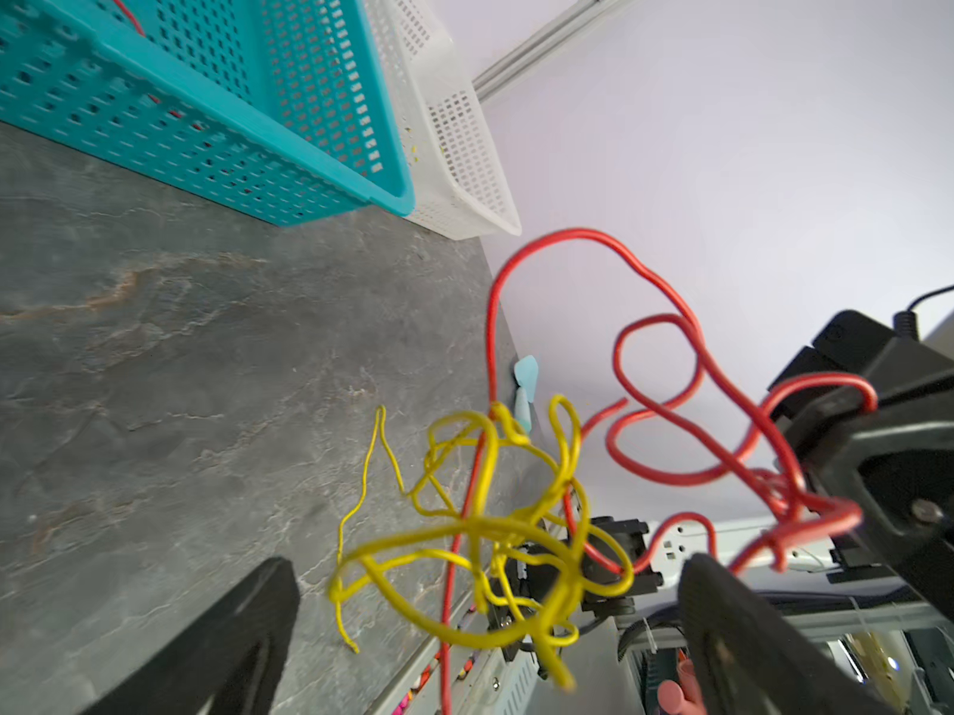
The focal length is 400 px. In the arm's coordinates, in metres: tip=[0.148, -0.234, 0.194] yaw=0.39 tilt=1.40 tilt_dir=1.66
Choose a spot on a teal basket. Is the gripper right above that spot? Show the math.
Teal basket: at (239, 105)
Where the gripper would land: (82, 665)
Gap right in the picture ≈ -0.091 m (measured parallel to the ground, though from here the point appears right of the landing spot)
Gap up in the picture ≈ 0.178 m
Picture right, in the arm's axes = (cos(yaw), sin(yaw)) = (cos(0.39), sin(0.39)) = (0.925, 0.380)
Picture up, in the arm's axes = (-sin(yaw), cos(yaw)) = (-0.380, 0.925)
Move = gap right * picture right + gap up * picture up = -0.091 * (0.925, 0.380) + 0.178 * (-0.380, 0.925) = (-0.152, 0.130) m
Goal = tip + move = (0.148, -0.234) + (-0.152, 0.130) = (-0.004, -0.104) m
Length of the move = sqrt((-0.152)^2 + 0.130^2) = 0.200 m
Lined up (within 0.02 m)? 0.200 >= 0.02, so no
